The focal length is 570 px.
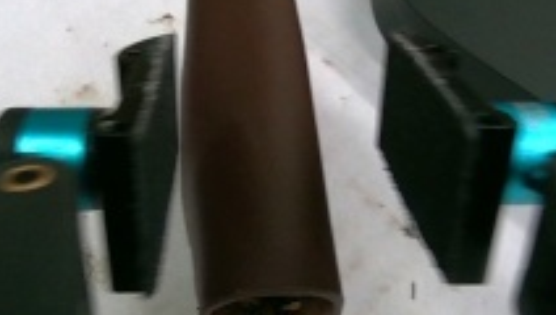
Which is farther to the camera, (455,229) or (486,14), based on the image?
(486,14)

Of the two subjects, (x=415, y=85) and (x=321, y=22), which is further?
(x=321, y=22)

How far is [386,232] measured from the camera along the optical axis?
0.193 m

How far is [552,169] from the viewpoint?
7.9cm

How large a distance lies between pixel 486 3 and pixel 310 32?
0.259ft

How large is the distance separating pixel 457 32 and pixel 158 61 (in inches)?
6.90

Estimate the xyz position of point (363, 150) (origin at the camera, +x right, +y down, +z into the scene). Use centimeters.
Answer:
(3.0, -0.3, 21.0)

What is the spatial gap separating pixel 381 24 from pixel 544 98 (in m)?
0.068

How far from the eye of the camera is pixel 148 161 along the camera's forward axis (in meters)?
0.084

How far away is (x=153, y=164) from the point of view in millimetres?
88

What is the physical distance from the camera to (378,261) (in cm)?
18.7

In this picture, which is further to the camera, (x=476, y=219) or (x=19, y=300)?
(x=476, y=219)

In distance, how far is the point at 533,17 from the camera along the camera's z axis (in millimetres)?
247

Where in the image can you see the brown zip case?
[258,153]

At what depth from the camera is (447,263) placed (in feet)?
0.305

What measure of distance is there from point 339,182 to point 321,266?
0.322ft

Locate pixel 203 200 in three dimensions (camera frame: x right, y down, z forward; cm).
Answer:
(-1.5, 0.9, 11.7)

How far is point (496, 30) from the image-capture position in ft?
0.800
